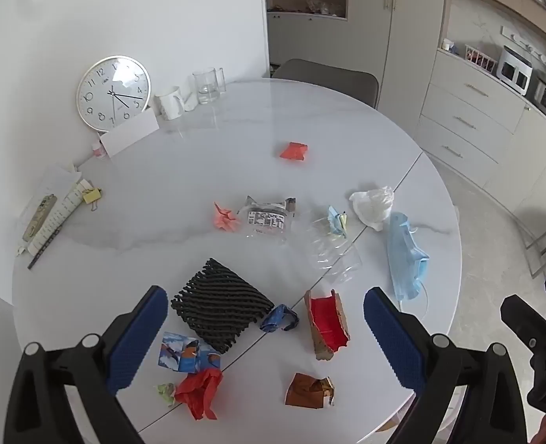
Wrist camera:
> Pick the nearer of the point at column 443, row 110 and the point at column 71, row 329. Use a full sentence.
Between the point at column 443, row 110 and the point at column 71, row 329, the lens is nearest to the point at column 71, row 329.
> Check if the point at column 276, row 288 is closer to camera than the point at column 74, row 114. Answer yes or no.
Yes
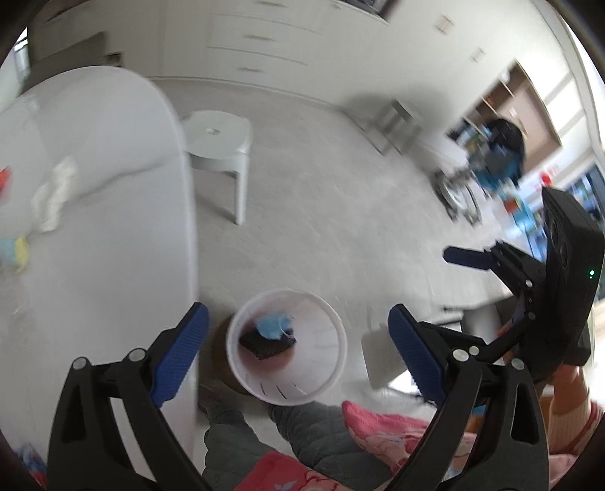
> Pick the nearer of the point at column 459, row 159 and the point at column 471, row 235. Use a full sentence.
Between the point at column 459, row 159 and the point at column 471, row 235, the lens is nearest to the point at column 471, row 235.
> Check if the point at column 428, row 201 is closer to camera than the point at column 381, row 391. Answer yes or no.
No
